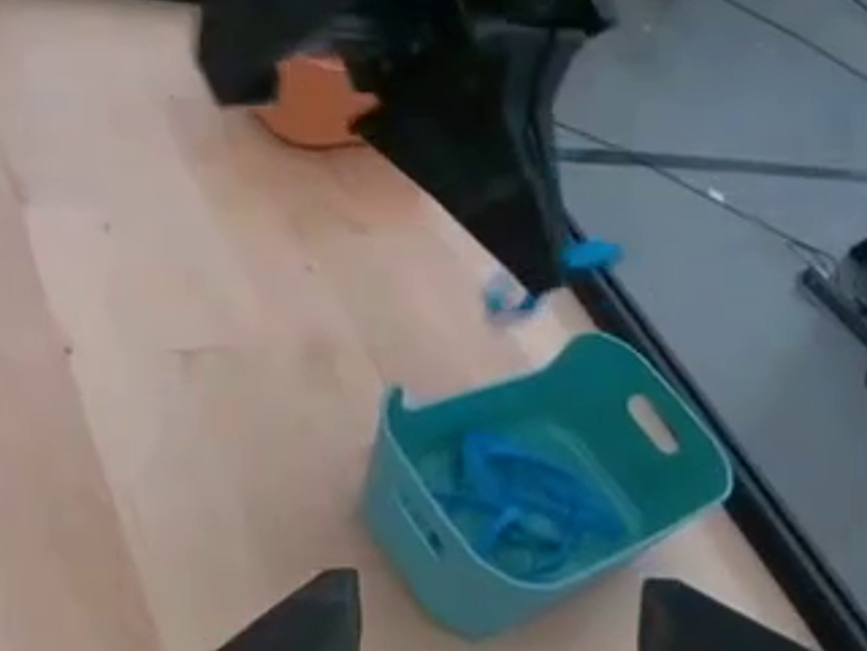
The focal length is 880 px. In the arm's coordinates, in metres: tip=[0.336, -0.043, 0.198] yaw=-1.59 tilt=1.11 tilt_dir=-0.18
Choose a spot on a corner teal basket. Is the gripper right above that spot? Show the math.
Corner teal basket: pixel (562, 408)
Where the gripper would land: below the image
Offset right in the image ~ 0.120 m
Offset up in the image ~ 0.251 m
Image right, in the arm's axes = (cos(yaw), sin(yaw)) = (cos(-1.59), sin(-1.59)) = (-0.019, -1.000)
Image up, in the arm's axes = (-sin(yaw), cos(yaw)) = (1.000, -0.019)
Move = offset right * image right + offset up * image up = 0.120 * (-0.019, -1.000) + 0.251 * (1.000, -0.019) = (0.249, -0.125) m
New position = tip + move = (0.336, -0.043) + (0.249, -0.125) = (0.585, -0.168) m
Length of the move = sqrt(0.249**2 + (-0.125)**2) = 0.279 m
Lined up (within 0.02 m)? 0.279 >= 0.02, so no
